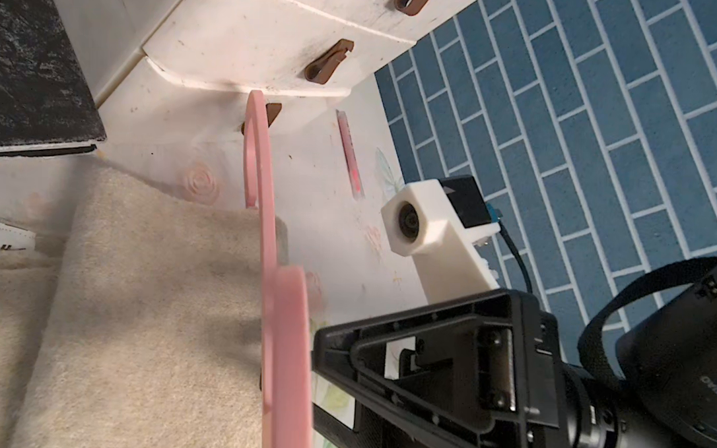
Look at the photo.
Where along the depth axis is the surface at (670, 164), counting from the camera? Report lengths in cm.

I'd estimate 63.5 centimeters.

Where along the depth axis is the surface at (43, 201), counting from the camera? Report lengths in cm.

I'd estimate 24.0 centimeters.

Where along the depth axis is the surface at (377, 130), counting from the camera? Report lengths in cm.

I'd estimate 70.1 centimeters.

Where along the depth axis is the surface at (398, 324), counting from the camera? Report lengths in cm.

I'd estimate 20.0 centimeters.

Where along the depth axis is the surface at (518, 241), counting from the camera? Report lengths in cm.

I'd estimate 71.6 centimeters.

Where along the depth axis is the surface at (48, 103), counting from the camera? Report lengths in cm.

I'd estimate 24.5 centimeters.

